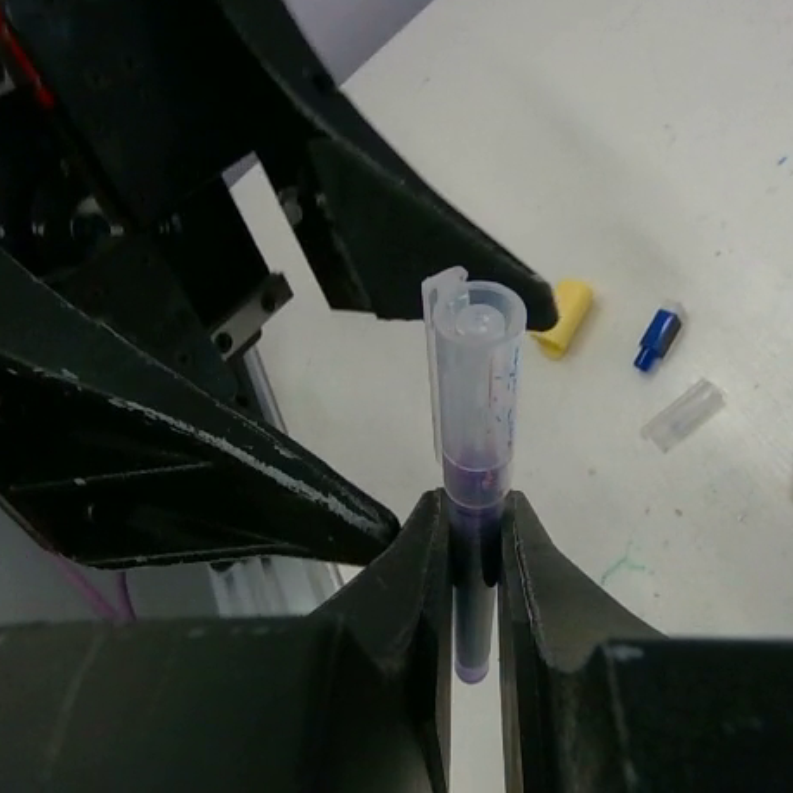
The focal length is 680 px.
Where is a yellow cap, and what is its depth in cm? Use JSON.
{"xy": [574, 292], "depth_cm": 38.7}
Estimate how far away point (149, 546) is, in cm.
13.9
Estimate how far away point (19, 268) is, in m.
0.110
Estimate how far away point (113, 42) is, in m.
0.144
